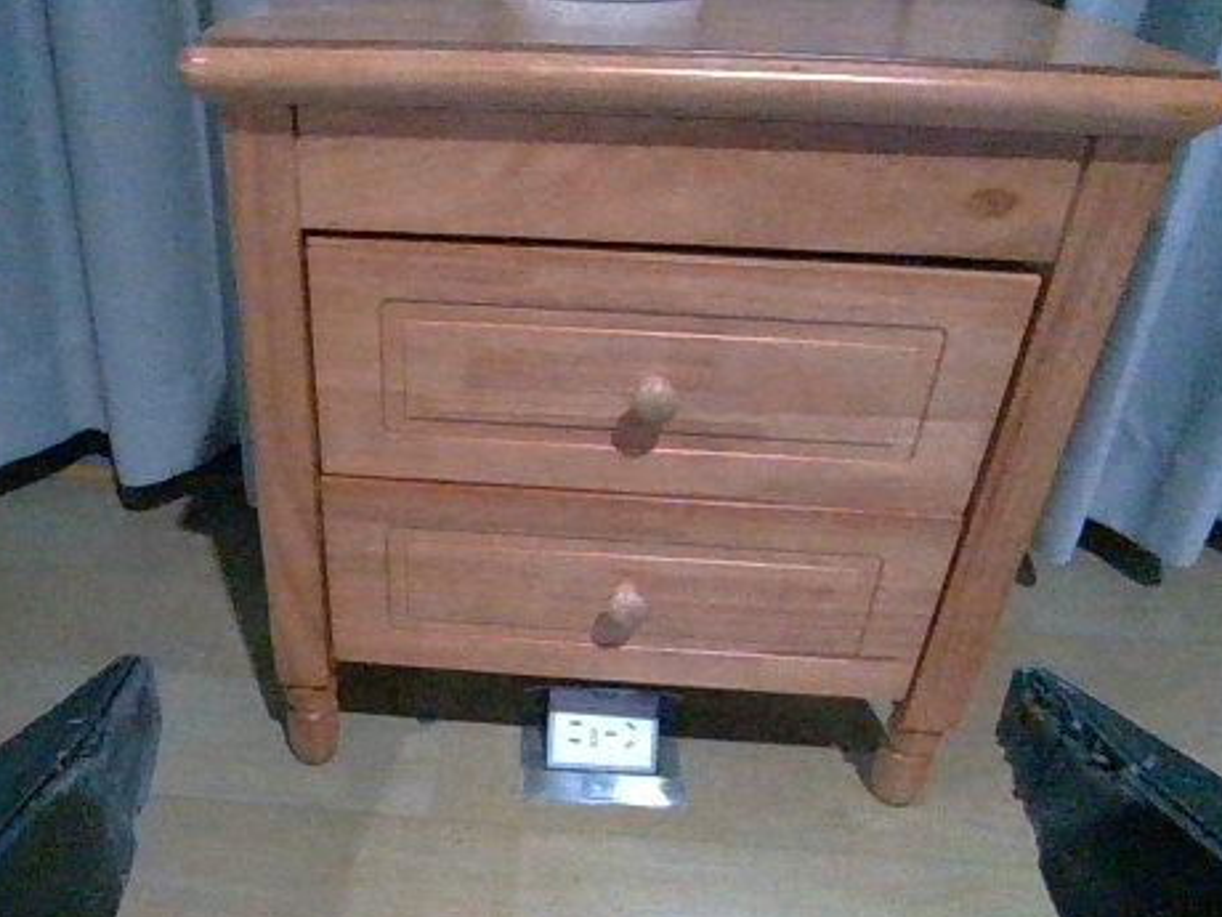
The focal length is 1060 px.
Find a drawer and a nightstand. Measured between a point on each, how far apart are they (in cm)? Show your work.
Drawer: pixel (814, 384), depth ~ 54.6 cm
Nightstand: pixel (678, 320), depth ~ 53.7 cm
Gap in the image plane ~ 7.8 cm
Depth gap = 54.6 - 53.7 = 0.9 cm
Straight-line distance = sqrt(gap in the image plane**2 + depth gap**2) = sqrt(7.8**2 + 0.9**2) = 7.9 cm
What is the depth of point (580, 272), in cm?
53.1
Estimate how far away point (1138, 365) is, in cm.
87.3
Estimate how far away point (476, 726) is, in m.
0.788
